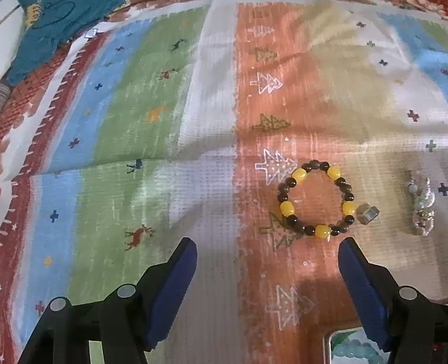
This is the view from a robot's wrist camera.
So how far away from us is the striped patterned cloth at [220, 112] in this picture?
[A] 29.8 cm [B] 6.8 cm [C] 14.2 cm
A
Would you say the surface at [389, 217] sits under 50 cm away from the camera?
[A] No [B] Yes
B
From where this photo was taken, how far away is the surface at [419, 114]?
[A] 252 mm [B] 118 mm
A
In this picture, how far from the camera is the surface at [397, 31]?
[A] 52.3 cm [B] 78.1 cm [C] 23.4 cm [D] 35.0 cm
D
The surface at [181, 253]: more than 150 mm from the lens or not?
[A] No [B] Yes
A
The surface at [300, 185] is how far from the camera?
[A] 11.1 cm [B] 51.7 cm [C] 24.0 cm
C
